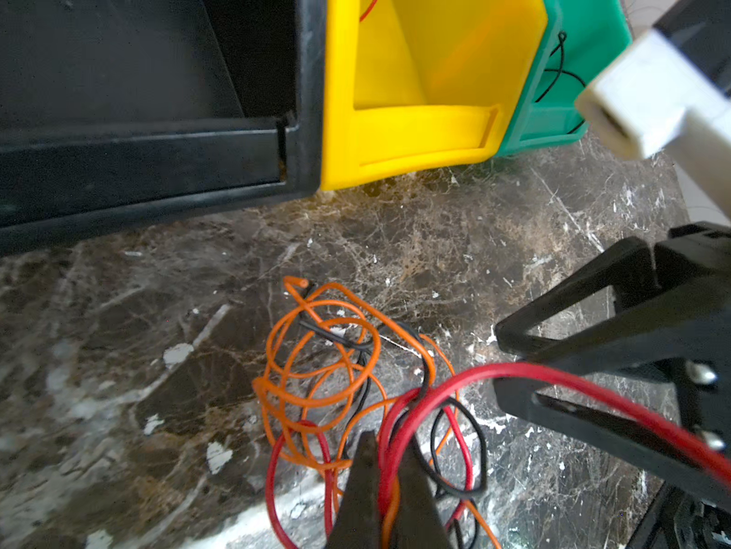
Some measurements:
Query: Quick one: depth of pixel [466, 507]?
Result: 16.9 centimetres
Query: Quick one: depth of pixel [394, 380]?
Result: 16.2 centimetres
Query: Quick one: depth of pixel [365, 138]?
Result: 12.6 centimetres
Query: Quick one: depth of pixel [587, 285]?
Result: 14.2 centimetres
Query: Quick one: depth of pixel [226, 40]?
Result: 13.9 centimetres
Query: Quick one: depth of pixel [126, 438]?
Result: 11.1 centimetres
